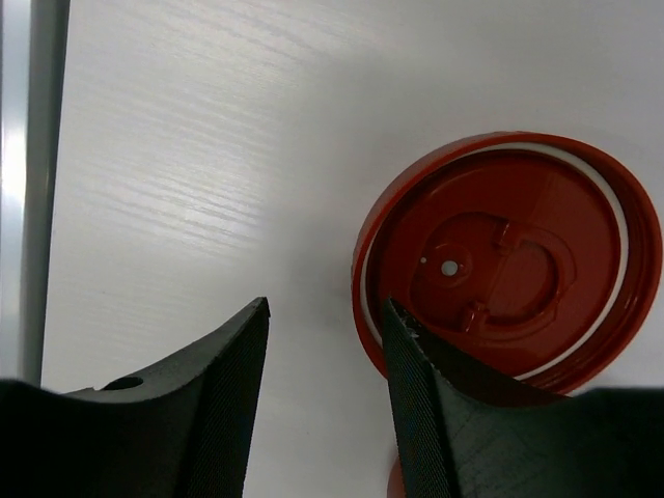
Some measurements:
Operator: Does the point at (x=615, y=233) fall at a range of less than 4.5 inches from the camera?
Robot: no
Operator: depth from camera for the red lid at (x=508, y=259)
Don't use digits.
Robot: six inches
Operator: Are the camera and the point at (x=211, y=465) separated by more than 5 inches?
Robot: no
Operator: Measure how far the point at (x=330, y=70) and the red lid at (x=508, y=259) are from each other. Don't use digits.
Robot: four inches
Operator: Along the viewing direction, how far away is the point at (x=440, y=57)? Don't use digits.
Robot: five inches
